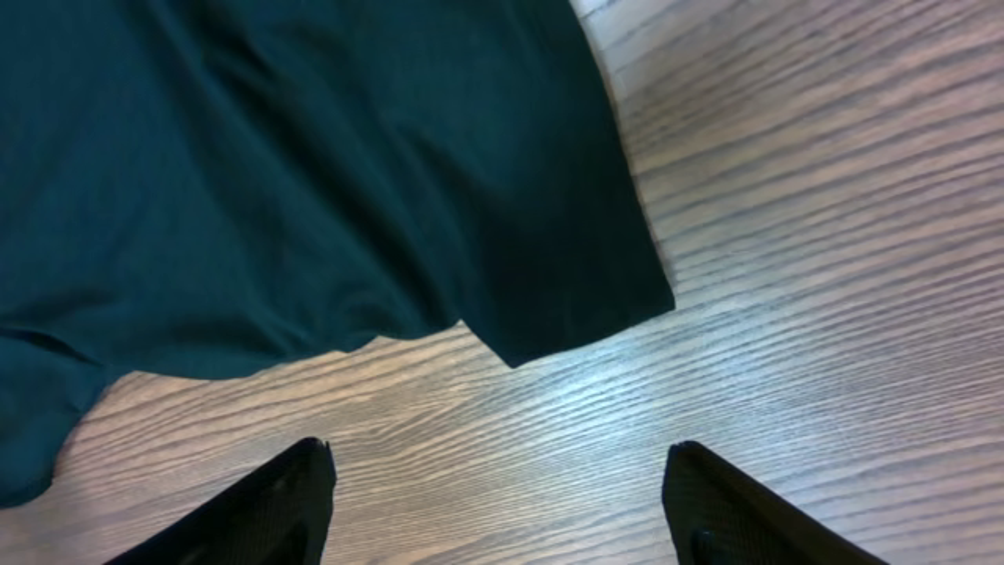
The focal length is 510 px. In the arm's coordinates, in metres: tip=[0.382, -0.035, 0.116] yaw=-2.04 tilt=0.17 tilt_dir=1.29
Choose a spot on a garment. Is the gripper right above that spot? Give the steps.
Garment: pixel (311, 174)
Going straight down, the gripper lands at: (549, 233)
Error right in the image ~ -0.098 m
Error up in the image ~ 0.021 m
Image right, in the arm's axes = (cos(yaw), sin(yaw)) = (cos(-2.04), sin(-2.04)) = (-0.452, -0.892)
Image up, in the arm's axes = (-sin(yaw), cos(yaw)) = (0.892, -0.452)
Move = error right * image right + error up * image up = -0.098 * (-0.452, -0.892) + 0.021 * (0.892, -0.452) = (0.063, 0.078) m
Goal = tip + move = (0.382, -0.035) + (0.063, 0.078) = (0.445, 0.043) m
Distance to move = sqrt(0.063**2 + 0.078**2) = 0.100 m
Lined up (within 0.02 m)? 0.100 >= 0.02, so no
